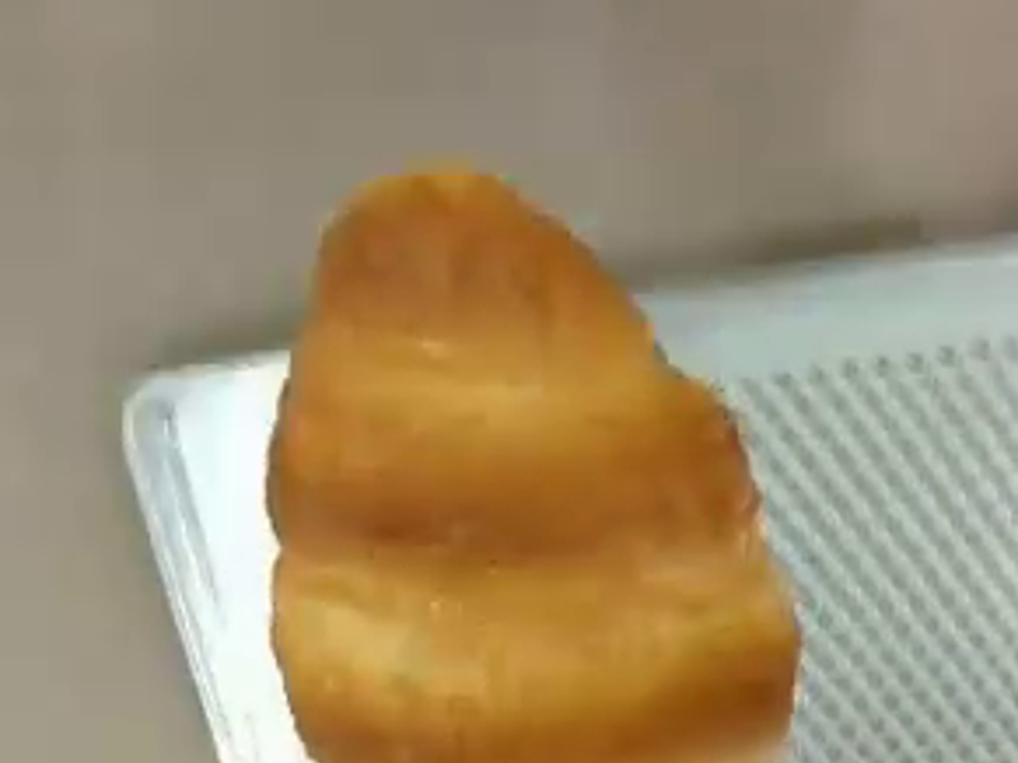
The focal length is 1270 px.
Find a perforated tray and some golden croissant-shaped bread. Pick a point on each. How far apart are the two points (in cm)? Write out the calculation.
Perforated tray: pixel (1012, 442), depth ≈ 30.0 cm
Golden croissant-shaped bread: pixel (529, 624), depth ≈ 10.0 cm
Gap across the image ≈ 11.8 cm
Depth gap = 30.0 − 10.0 = 20.0 cm
Straight-line distance = √(gap across the image² + depth gap²) = √(11.8² + 20.0²) = 23.2 cm
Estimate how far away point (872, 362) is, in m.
0.292
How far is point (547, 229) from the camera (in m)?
0.112
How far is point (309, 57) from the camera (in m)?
0.268
